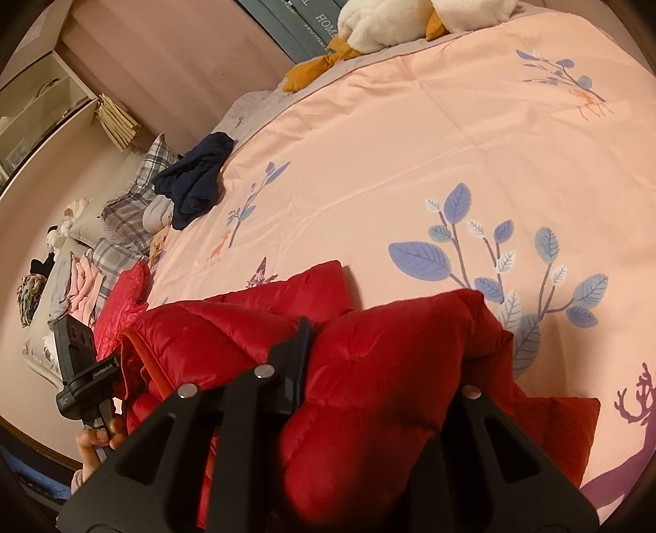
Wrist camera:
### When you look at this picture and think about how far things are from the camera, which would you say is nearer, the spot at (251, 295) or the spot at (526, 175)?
the spot at (526, 175)

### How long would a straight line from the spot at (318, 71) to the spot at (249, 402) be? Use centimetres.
86.5 cm

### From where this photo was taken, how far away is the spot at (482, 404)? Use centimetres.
6.2 cm

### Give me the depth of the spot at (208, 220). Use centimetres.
59.1 cm

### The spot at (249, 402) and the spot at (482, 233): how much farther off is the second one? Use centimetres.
8.9 cm

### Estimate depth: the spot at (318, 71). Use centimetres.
63.9 cm

